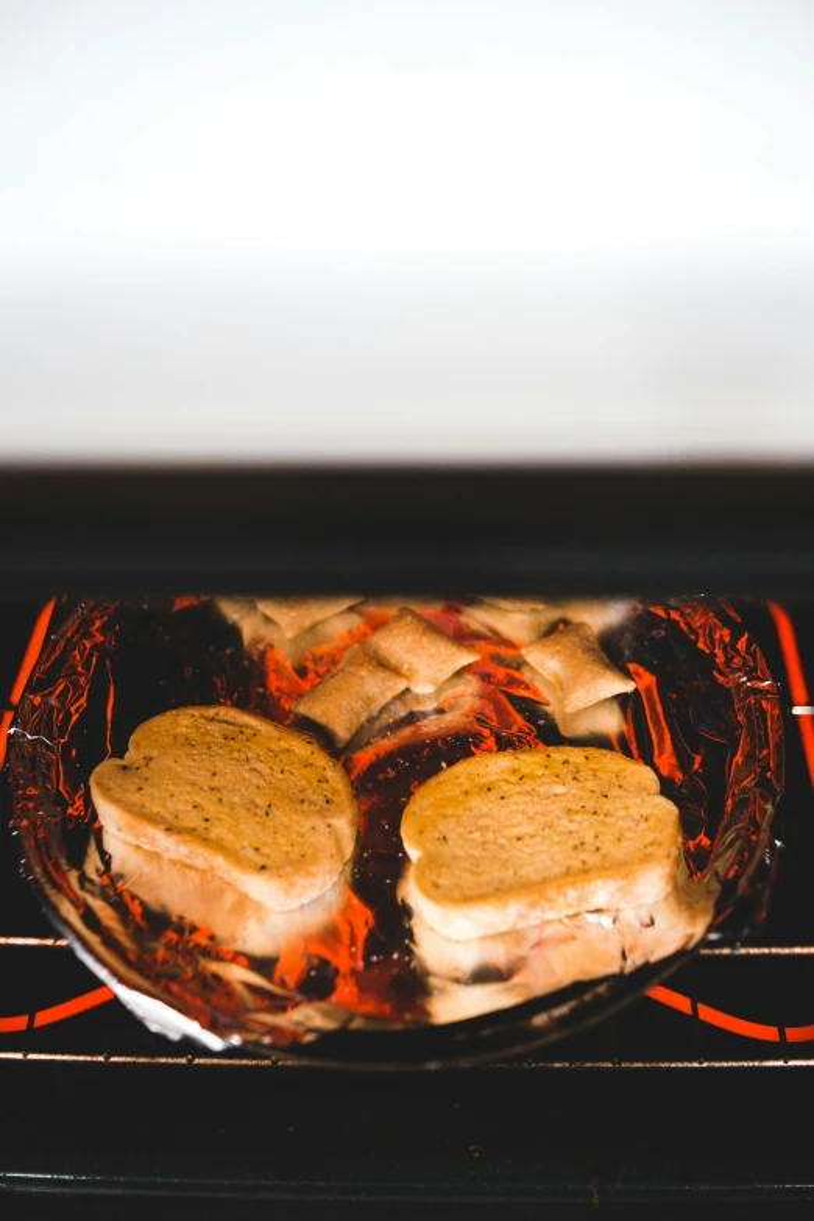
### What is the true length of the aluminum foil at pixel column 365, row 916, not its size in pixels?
11.8 in

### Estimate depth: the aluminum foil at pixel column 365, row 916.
25.2 in

